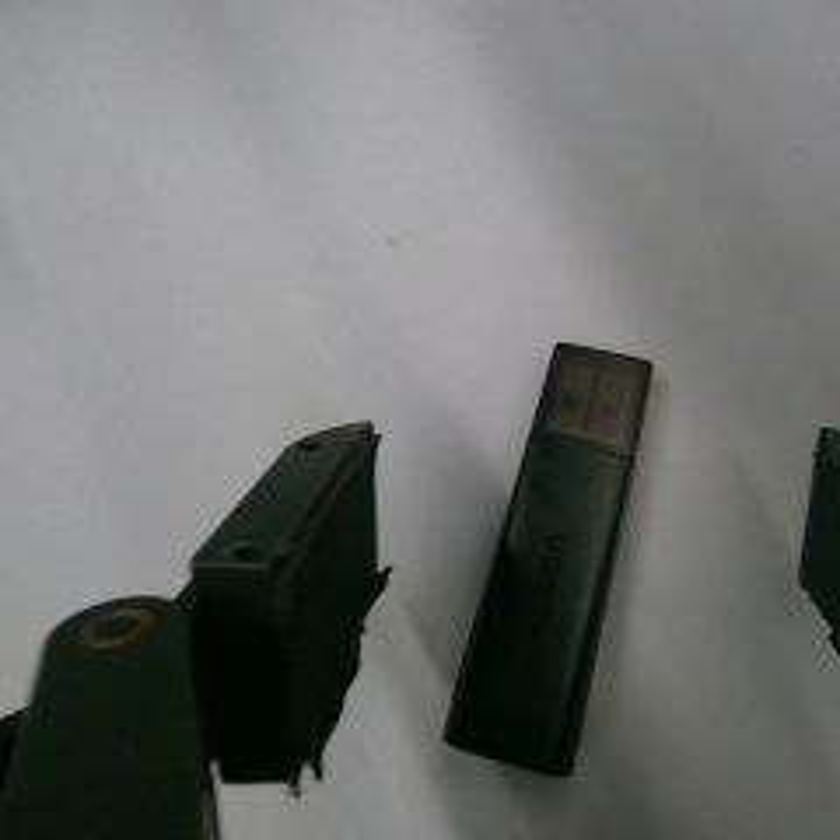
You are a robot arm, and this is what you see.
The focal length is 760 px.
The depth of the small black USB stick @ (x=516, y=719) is 10.2 cm.
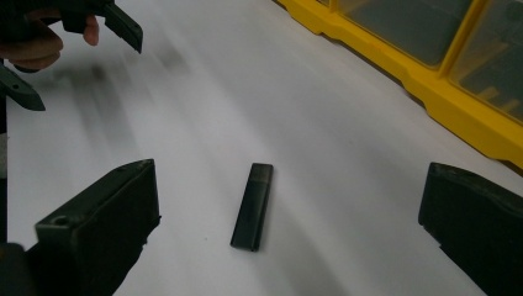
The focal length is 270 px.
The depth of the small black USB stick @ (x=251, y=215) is 17.6 cm.
